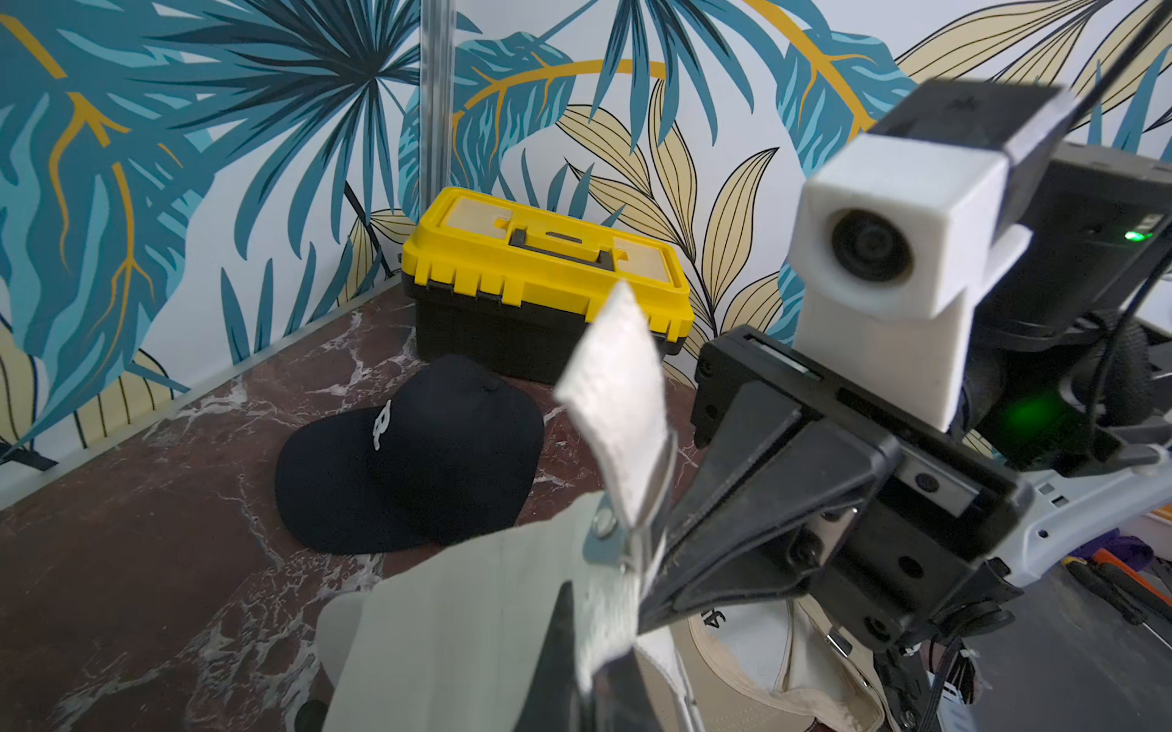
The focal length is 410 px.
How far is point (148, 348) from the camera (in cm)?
41.0
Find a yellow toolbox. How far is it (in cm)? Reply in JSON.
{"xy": [510, 270], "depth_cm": 47.6}
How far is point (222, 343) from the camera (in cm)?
47.7
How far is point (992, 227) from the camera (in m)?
0.088
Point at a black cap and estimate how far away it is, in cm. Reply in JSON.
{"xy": [417, 471], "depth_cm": 35.8}
